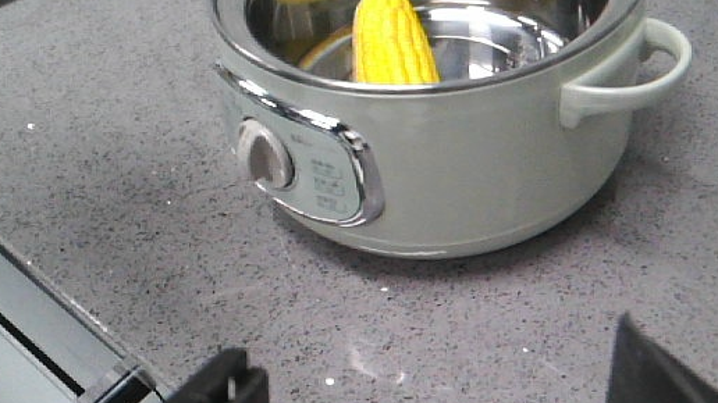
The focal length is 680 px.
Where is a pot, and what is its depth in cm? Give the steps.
Location: (454, 164)
Opposite edges: (217, 73), (686, 73)
Apparent size = 686 - 217 = 469 px
Real size ~ 23.2 cm
Depth = focal length * real size / apparent size = 680 * 23.2 / 469 = 33.6 cm
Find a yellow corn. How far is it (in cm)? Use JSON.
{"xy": [388, 38], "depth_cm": 40.7}
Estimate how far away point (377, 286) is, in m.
0.40
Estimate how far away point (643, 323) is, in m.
0.36
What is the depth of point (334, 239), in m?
0.38
